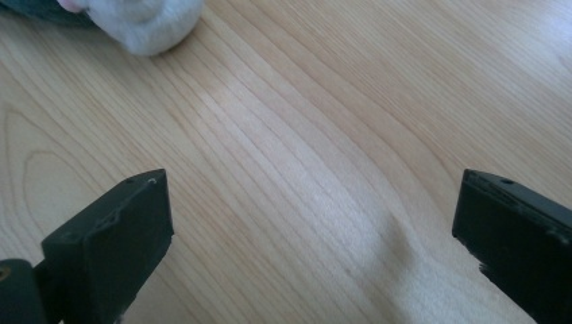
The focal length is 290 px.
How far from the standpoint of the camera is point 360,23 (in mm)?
163

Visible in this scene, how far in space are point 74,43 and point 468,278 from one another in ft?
0.709

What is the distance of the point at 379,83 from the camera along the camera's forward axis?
0.484ft

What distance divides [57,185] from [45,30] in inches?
3.66

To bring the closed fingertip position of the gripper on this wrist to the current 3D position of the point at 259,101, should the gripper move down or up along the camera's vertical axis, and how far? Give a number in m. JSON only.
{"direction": "up", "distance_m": 0.035}

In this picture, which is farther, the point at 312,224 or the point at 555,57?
the point at 555,57

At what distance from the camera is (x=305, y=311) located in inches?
4.25

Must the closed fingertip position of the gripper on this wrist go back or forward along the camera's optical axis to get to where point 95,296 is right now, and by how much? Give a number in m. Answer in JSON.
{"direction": "back", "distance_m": 0.055}

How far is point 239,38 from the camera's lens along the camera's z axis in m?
0.157

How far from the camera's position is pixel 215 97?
0.143 m

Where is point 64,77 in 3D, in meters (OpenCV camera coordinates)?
(-0.111, -0.042, 0.146)

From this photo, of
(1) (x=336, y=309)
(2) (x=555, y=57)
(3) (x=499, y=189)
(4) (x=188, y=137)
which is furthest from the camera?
(2) (x=555, y=57)

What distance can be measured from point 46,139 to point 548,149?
0.231m

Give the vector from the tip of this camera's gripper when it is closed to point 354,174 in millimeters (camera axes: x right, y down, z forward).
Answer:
(21, -1, 16)

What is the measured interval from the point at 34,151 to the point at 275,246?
11.6 centimetres

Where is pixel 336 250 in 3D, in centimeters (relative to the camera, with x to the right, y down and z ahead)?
(2.0, 3.5, 11.6)

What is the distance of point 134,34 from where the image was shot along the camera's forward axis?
4.95 inches

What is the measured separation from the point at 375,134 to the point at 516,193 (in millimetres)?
71

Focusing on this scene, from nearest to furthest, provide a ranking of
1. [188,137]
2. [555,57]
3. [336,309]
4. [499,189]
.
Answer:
[499,189]
[336,309]
[188,137]
[555,57]

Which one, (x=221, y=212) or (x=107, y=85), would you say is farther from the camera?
(x=107, y=85)

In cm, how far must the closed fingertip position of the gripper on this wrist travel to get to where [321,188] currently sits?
1.6

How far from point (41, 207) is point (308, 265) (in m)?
0.113

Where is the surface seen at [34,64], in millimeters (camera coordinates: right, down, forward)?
(-128, -50, 149)

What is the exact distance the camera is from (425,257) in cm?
11.6

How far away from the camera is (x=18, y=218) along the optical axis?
0.391ft

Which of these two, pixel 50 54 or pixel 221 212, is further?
pixel 50 54

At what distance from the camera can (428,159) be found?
132mm
